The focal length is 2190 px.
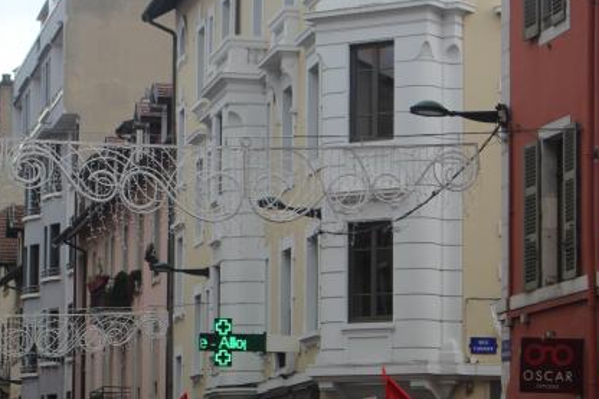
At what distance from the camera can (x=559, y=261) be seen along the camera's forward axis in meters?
25.7

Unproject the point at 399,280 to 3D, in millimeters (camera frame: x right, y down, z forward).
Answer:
(1645, 1328, 36119)

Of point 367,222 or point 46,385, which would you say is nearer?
point 367,222

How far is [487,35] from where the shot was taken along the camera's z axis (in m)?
36.5

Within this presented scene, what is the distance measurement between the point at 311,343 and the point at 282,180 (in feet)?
35.3

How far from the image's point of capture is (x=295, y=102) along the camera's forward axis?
40123 millimetres

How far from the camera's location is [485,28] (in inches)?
1437

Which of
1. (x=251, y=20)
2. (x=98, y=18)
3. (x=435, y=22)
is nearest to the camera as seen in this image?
(x=435, y=22)

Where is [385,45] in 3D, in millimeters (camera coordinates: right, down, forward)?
(1419, -2556, 36517)

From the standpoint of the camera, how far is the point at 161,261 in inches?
2121

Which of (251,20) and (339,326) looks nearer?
(339,326)

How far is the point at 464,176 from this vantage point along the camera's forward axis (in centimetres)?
3045

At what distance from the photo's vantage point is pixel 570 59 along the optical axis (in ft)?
83.4

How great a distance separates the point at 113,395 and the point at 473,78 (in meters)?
27.0

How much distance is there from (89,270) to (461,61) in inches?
1332

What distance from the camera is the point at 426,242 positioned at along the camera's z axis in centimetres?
3603

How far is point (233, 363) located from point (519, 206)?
18037 millimetres

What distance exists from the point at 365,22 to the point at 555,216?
443 inches

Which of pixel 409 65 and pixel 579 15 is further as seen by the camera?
pixel 409 65

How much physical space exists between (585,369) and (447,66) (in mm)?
12705

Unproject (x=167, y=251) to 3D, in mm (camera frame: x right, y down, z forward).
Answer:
(-3176, 1249, 52740)

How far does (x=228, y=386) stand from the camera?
4400cm

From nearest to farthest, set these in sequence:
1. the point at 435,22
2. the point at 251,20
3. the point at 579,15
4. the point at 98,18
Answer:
the point at 579,15 → the point at 435,22 → the point at 251,20 → the point at 98,18
